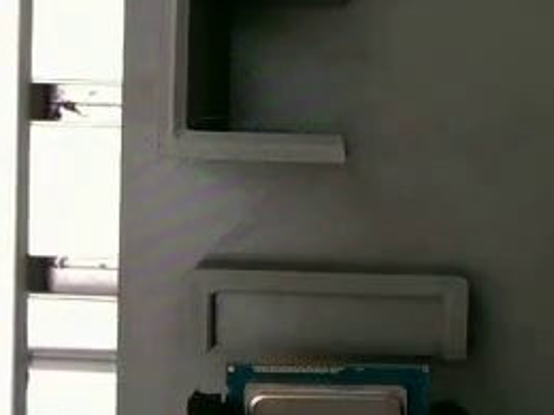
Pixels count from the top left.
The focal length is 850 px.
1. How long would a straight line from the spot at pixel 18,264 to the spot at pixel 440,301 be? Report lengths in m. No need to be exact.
0.10 meters.
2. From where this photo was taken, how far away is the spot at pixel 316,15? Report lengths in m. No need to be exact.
0.18 meters.
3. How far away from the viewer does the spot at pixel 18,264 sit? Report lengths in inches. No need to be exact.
8 inches.
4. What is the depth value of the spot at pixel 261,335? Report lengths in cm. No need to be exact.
18 centimeters.
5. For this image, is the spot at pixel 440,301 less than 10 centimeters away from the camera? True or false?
False.
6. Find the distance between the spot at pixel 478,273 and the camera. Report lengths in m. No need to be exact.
0.19 meters.
